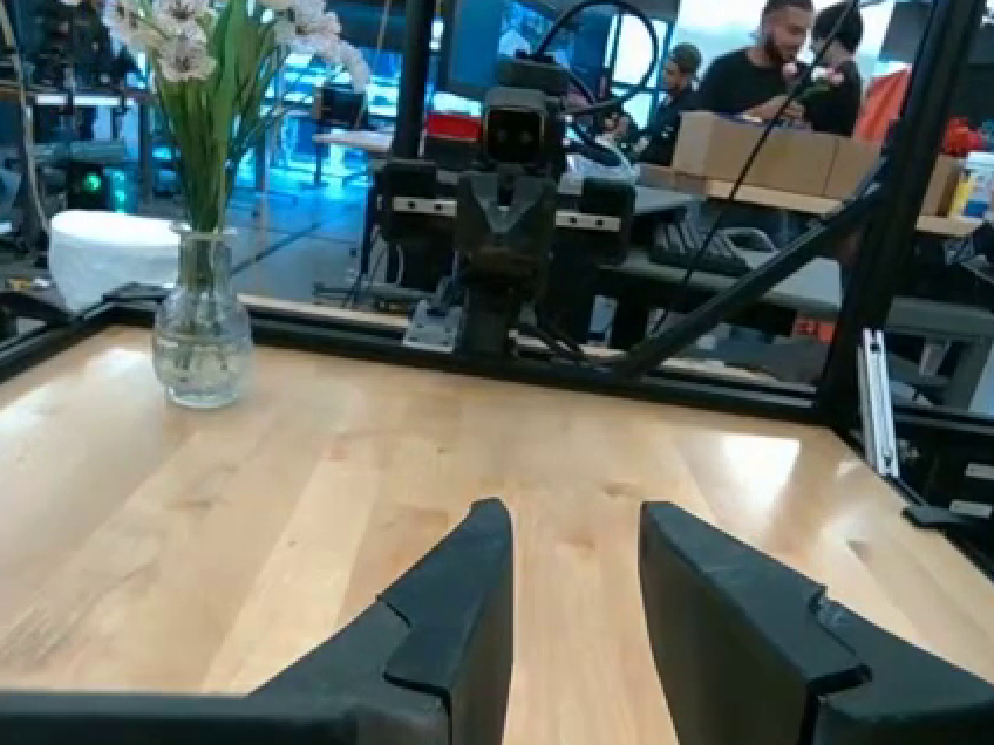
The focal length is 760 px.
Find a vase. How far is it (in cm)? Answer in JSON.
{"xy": [200, 340], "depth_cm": 56.3}
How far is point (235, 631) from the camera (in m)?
0.35
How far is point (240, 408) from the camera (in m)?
0.59
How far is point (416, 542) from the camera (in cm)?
44.3
